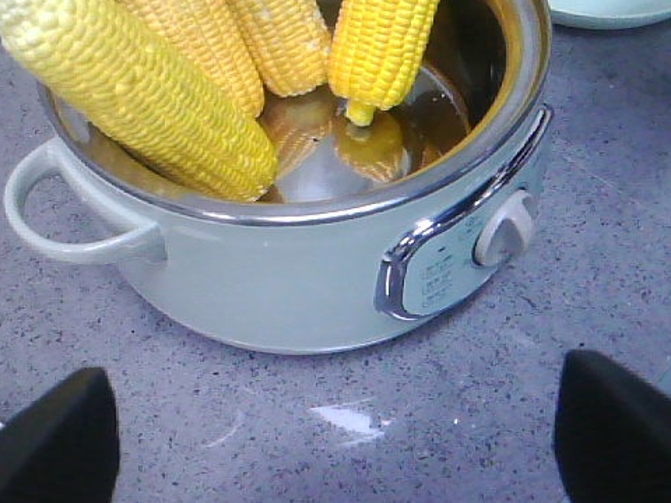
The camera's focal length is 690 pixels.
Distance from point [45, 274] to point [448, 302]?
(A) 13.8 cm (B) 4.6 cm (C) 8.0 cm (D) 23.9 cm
D
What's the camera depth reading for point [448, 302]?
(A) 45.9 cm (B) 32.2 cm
B
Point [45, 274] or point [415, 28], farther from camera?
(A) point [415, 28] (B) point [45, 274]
B
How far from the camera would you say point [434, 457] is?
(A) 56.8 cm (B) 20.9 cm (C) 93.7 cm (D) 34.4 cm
D
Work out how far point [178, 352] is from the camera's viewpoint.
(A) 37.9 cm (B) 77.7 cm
A
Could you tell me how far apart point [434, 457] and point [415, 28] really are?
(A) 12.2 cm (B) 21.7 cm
B
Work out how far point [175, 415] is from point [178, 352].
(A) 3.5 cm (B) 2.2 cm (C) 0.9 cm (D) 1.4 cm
A
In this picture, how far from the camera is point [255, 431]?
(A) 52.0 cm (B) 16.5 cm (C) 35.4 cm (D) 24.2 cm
C
